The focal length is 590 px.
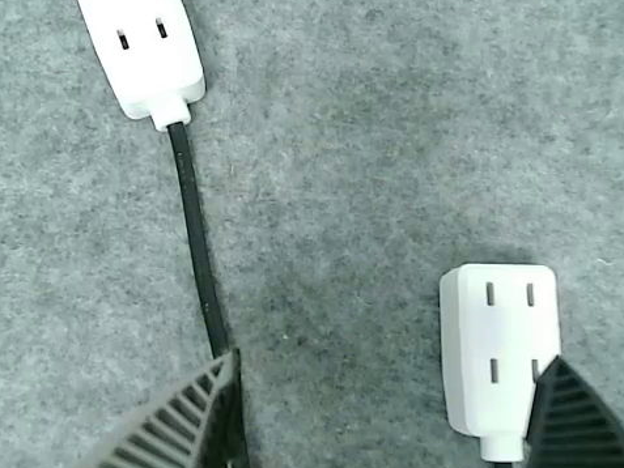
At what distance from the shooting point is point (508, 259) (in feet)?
0.618

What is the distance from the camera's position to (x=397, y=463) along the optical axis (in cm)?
18.1

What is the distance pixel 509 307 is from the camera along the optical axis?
6.59 inches

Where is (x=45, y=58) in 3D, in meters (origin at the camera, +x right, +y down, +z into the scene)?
(-0.082, -0.054, 0.183)

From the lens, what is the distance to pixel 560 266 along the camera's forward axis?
19.0 cm

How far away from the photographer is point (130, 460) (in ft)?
0.301

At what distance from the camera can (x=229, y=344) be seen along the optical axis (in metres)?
0.177

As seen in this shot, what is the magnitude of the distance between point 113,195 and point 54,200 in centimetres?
1.7

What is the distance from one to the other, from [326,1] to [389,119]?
0.137 feet

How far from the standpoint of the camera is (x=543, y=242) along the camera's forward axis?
0.627 feet

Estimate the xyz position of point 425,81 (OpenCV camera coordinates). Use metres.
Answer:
(0.036, -0.048, 0.192)

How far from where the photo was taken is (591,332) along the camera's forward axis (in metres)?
0.193

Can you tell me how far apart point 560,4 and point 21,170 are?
0.588ft

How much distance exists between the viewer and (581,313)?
19.1 cm

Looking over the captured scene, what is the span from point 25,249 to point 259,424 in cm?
8.7

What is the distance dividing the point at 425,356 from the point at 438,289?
0.021 m

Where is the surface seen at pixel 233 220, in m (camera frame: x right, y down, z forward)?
(-0.024, -0.004, 0.183)
